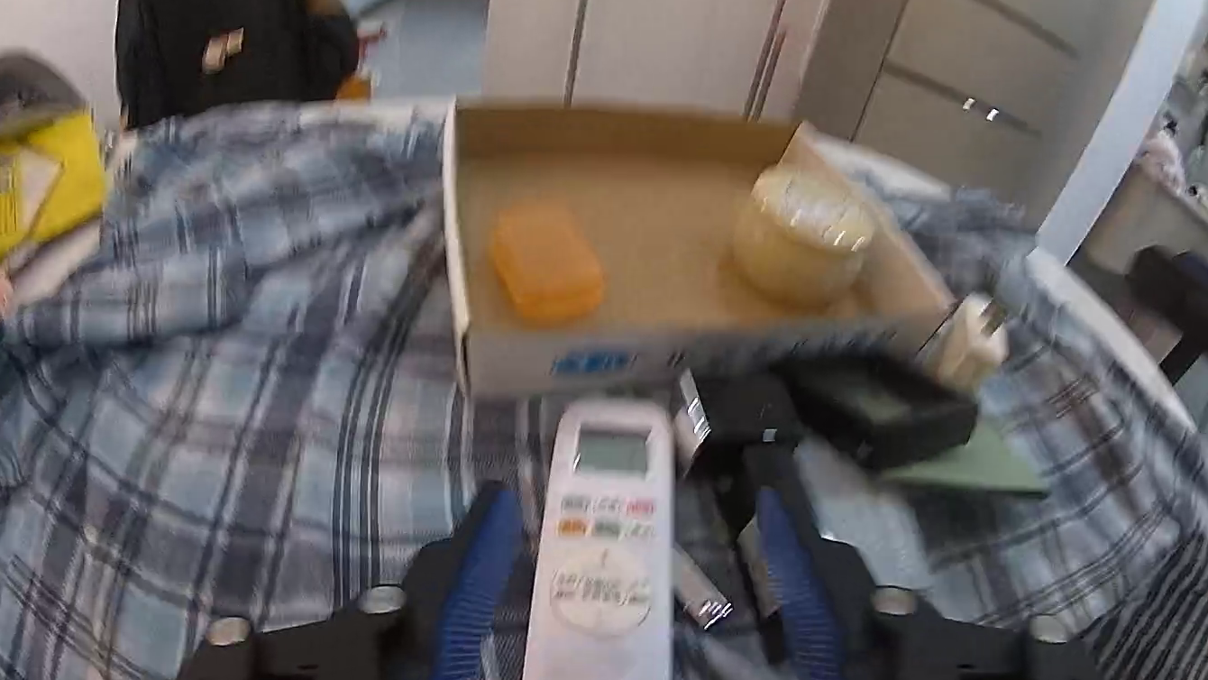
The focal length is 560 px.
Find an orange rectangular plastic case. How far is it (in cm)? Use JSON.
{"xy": [546, 261], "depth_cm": 23.8}
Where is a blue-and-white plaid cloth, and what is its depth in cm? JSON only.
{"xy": [188, 425], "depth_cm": 16.5}
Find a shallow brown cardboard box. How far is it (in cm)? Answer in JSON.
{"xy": [683, 353], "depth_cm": 21.1}
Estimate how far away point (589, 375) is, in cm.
20.6
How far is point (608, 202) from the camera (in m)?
0.310
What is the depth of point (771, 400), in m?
0.198
